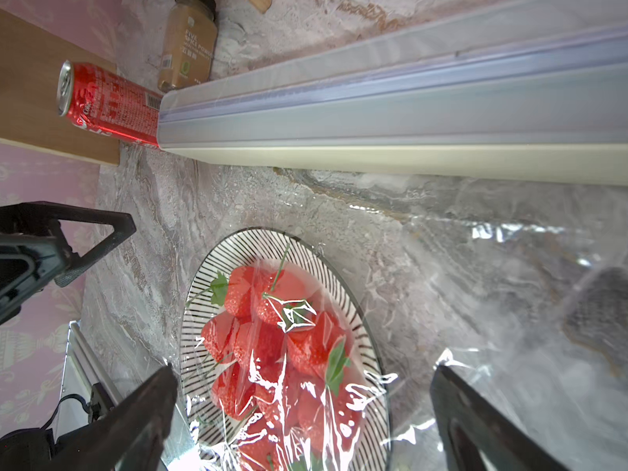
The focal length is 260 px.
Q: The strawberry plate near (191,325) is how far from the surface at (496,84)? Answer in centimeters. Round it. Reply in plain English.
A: Measured point to point, the surface at (496,84) and the strawberry plate near (191,325) are 27 centimeters apart.
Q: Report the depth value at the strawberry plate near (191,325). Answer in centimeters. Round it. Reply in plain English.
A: The range from the camera to the strawberry plate near (191,325) is 25 centimeters.
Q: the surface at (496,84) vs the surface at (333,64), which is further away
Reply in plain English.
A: Between the surface at (496,84) and the surface at (333,64), the one lying at greater depth is the surface at (333,64).
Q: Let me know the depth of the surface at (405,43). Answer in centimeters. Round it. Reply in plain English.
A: The surface at (405,43) appears at a camera distance of 12 centimeters.
